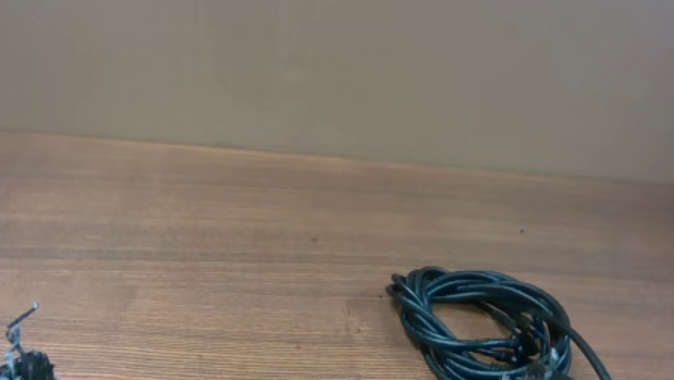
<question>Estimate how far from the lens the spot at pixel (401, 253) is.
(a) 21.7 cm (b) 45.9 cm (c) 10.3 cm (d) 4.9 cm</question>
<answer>(b) 45.9 cm</answer>
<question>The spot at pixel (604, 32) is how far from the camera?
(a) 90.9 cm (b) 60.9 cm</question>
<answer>(b) 60.9 cm</answer>
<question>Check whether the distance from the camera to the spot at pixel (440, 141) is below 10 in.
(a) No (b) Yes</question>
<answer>(a) No</answer>
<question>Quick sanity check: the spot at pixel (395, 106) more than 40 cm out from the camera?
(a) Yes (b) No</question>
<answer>(a) Yes</answer>
